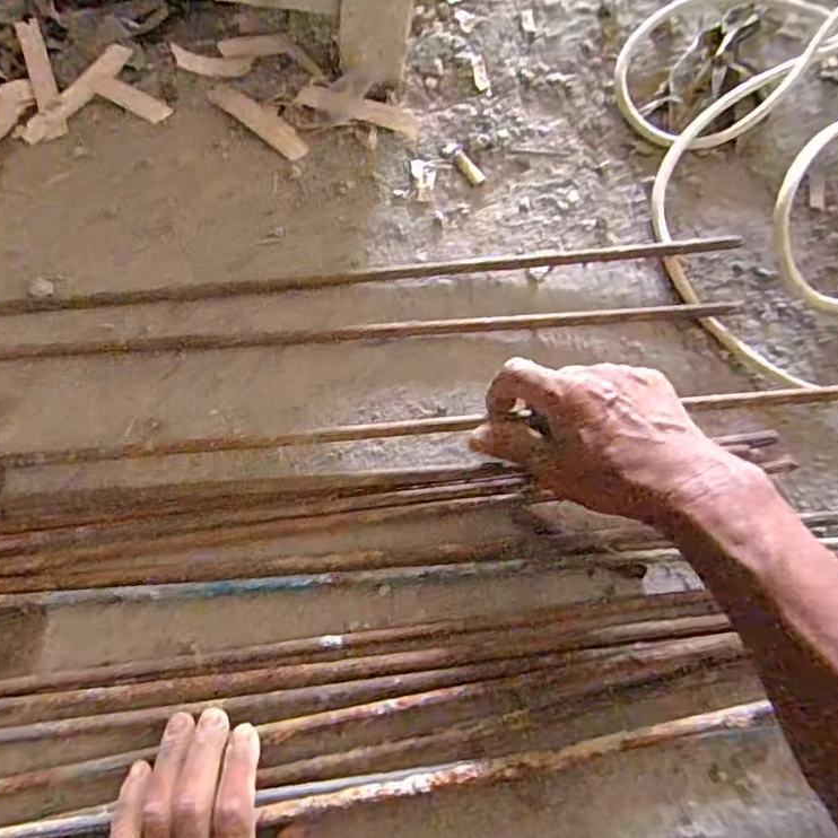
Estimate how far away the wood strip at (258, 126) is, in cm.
53.3
